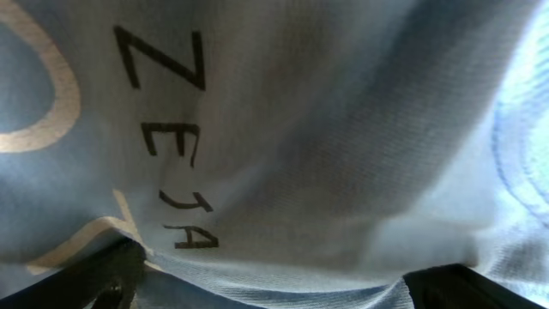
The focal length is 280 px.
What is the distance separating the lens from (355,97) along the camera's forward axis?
60mm

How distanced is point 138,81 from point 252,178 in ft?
0.11

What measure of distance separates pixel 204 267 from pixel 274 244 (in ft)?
0.09

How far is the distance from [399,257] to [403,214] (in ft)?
0.06

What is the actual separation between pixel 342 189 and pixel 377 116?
2.1cm

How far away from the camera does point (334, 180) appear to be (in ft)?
0.23

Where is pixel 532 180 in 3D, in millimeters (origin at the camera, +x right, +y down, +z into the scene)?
(63, 6, 68)

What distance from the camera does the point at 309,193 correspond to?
0.07m

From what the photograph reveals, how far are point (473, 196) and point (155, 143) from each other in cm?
8.2

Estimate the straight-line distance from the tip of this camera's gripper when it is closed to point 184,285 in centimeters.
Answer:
3.3

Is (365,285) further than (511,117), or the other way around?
(365,285)

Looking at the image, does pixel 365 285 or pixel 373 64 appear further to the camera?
pixel 365 285

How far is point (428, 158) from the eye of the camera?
0.211ft

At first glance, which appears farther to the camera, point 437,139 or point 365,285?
point 365,285

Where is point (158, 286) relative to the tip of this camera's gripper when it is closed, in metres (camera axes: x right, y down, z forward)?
(-0.040, 0.012, 0.001)

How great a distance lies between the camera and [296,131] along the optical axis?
6.5 cm

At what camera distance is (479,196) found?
0.07 m

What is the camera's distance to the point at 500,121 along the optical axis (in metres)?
0.06

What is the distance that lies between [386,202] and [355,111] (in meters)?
0.03

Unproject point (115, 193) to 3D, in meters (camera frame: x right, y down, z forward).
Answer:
(-0.045, 0.011, 0.078)

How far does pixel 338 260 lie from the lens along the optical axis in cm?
8.3

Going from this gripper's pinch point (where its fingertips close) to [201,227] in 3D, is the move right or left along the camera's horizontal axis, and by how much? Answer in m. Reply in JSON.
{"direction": "left", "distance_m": 0.021}

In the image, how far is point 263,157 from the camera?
0.07 metres

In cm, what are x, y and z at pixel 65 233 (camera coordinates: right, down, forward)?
(-6.3, 2.4, 8.3)
